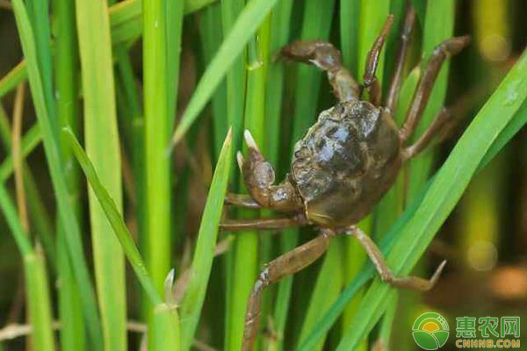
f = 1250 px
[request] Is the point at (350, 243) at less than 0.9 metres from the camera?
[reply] Yes.
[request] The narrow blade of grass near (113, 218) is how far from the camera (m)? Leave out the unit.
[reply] 0.327
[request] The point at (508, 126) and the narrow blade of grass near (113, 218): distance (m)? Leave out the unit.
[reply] 0.115
